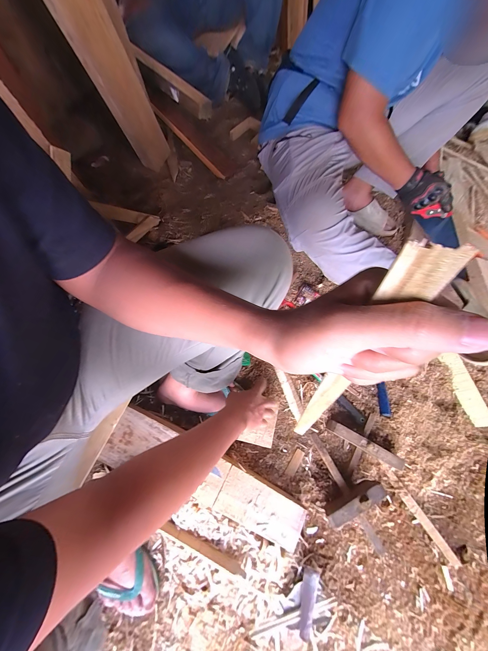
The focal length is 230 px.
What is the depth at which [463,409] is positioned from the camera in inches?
26.58

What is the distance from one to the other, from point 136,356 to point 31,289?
6.43 inches

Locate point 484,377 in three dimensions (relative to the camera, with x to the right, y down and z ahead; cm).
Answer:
(78.6, 17.0, 74.0)

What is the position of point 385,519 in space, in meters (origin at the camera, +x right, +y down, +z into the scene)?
(0.348, 0.476, 0.555)

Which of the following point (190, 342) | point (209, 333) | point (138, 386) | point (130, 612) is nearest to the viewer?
point (209, 333)

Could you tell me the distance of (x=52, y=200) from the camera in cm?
20.7

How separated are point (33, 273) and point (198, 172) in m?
0.98

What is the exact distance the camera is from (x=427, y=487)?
1.890ft

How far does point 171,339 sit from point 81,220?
0.566 ft

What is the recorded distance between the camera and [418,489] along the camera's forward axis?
57.7cm

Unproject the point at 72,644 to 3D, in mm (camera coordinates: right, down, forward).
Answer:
(-243, 451, 320)

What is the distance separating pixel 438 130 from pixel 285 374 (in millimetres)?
887

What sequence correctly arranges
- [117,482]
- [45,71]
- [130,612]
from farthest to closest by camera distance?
[45,71], [130,612], [117,482]

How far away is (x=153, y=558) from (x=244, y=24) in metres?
2.15

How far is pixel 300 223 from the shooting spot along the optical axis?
618mm

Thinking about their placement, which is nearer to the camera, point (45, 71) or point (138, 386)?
point (138, 386)

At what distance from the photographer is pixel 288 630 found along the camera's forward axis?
46.1 cm

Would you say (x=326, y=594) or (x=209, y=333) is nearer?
(x=209, y=333)

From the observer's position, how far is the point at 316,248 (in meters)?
0.62

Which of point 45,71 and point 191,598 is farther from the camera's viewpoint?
point 45,71

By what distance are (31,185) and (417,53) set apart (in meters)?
0.88

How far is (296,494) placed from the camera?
1.846 ft

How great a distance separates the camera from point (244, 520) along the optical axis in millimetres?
500
